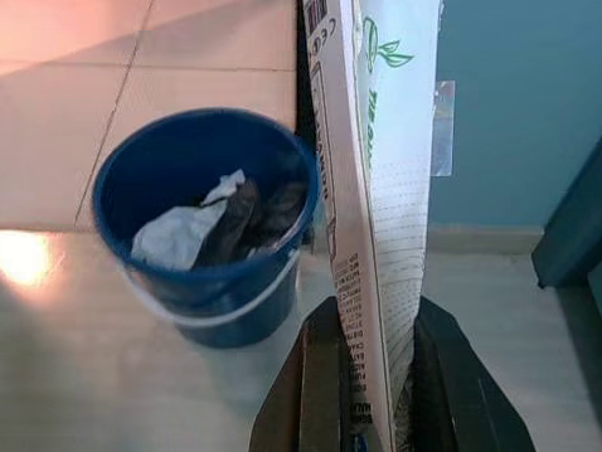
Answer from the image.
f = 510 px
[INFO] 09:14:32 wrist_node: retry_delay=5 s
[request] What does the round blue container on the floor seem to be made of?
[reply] Plastic
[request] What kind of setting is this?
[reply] It is an indoor space with a pale floor, light tiles and a blue wall.
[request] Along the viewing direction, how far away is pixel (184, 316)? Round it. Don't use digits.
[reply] sixty-seven centimetres
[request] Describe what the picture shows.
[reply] A dark gripper holds a long, flat piece of white printed packaging, with a blue bucket holding some crumpled items on the floor behind it.
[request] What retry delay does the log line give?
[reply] The log line gives a retry delay of 5 s.
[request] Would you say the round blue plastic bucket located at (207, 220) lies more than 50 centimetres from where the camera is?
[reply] yes
